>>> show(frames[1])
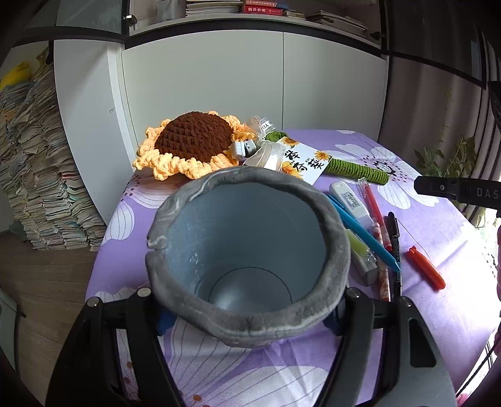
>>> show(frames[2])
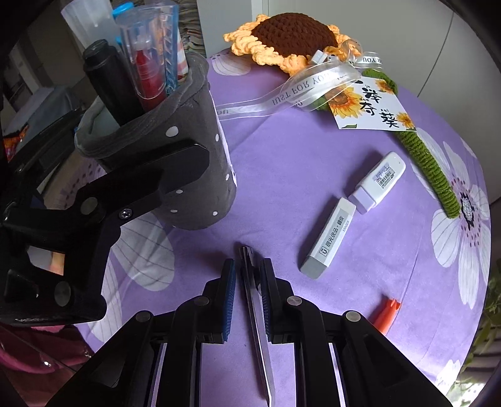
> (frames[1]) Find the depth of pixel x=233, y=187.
9.2 cm.
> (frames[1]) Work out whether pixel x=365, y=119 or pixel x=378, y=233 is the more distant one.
Pixel x=365, y=119.
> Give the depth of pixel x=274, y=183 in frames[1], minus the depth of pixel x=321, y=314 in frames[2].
2.4 cm.
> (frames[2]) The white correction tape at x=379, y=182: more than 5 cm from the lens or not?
Yes.
